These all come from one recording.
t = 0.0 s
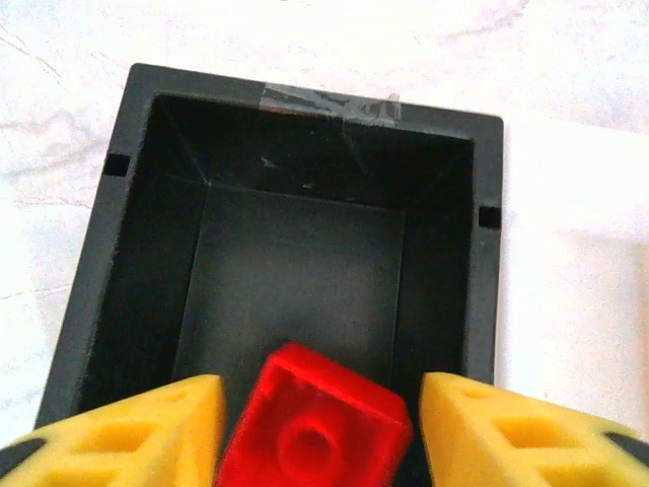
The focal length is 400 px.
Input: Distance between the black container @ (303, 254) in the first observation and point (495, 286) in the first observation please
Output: ~0.096 metres
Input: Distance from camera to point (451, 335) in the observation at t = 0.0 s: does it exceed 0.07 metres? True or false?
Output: true
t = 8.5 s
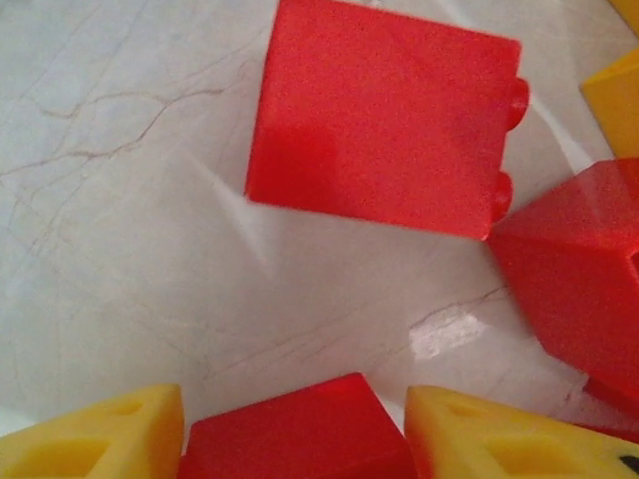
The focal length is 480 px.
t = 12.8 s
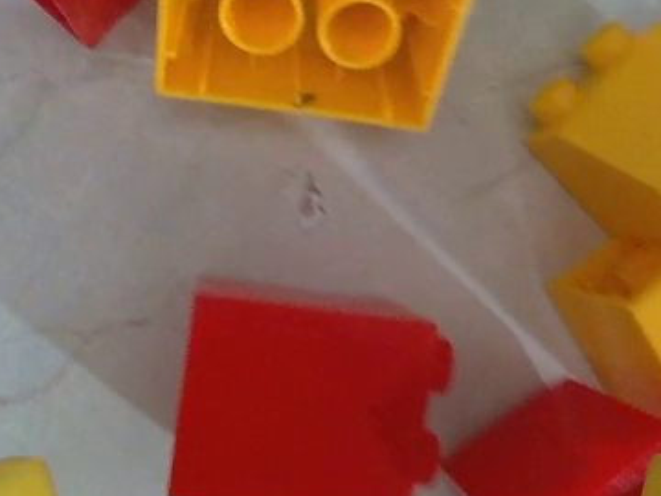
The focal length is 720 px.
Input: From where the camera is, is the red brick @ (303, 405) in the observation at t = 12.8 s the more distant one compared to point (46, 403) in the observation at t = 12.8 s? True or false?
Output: false
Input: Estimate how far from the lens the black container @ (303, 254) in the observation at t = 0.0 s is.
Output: ~0.191 metres
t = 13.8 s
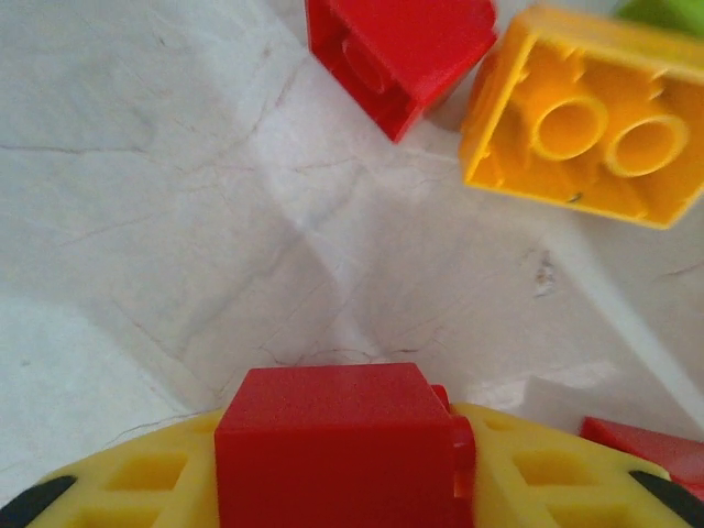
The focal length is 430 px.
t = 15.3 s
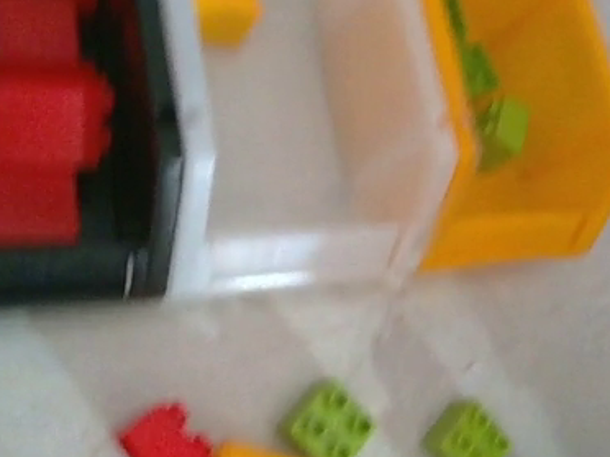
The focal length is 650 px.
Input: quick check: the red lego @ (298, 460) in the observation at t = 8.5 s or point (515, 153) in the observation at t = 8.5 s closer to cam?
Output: the red lego @ (298, 460) in the observation at t = 8.5 s
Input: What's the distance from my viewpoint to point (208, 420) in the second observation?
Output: ~0.101 metres
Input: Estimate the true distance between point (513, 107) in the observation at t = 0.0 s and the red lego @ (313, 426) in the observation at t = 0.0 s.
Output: ~0.191 metres
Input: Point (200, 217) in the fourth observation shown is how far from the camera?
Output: ~0.106 metres
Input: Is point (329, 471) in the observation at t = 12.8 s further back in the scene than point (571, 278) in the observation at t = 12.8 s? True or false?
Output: false
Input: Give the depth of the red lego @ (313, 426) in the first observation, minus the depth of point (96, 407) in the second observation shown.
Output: 0.046 metres
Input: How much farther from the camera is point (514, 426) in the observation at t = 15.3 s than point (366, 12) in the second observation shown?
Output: 0.277 metres
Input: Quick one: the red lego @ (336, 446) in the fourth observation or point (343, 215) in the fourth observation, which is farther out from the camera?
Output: point (343, 215) in the fourth observation
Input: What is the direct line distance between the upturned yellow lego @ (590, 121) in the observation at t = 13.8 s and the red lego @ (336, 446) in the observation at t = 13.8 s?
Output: ~0.076 metres
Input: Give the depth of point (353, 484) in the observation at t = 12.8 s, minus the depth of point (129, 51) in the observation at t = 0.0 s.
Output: -0.095 metres
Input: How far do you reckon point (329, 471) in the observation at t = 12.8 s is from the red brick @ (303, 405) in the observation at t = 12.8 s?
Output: ~0.011 metres
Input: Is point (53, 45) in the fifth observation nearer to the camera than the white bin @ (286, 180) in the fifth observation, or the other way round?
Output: point (53, 45) in the fifth observation
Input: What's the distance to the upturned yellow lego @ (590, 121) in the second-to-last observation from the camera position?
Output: ~0.083 metres
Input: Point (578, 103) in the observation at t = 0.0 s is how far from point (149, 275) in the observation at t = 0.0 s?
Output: ~0.232 metres
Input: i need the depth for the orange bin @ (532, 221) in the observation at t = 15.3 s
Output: ~0.333 metres
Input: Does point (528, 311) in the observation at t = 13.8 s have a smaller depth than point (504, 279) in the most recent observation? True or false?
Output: true
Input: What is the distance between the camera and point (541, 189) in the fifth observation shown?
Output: ~0.380 metres
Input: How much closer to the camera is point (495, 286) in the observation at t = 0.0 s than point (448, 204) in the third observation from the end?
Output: 0.030 metres
